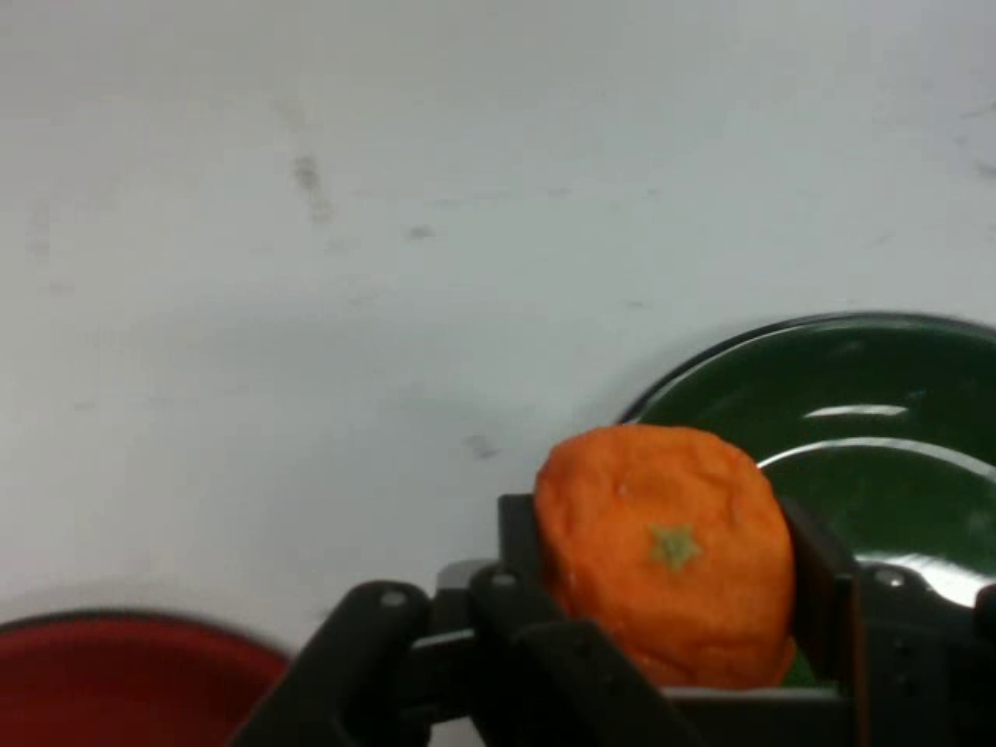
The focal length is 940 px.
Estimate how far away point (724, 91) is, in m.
0.409
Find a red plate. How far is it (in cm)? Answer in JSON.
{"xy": [101, 680], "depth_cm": 28.7}
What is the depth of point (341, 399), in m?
0.350
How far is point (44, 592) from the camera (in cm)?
32.3
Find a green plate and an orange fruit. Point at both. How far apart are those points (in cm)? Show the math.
Green plate: pixel (862, 411), depth ≈ 32.7 cm
Orange fruit: pixel (669, 545), depth ≈ 15.2 cm
Difference across the image ≈ 9.9 cm
Depth difference = 32.7 − 15.2 = 17.5 cm
Distance = √(difference across the image² + depth difference²) = √(9.9² + 17.5²) = 20.1 cm
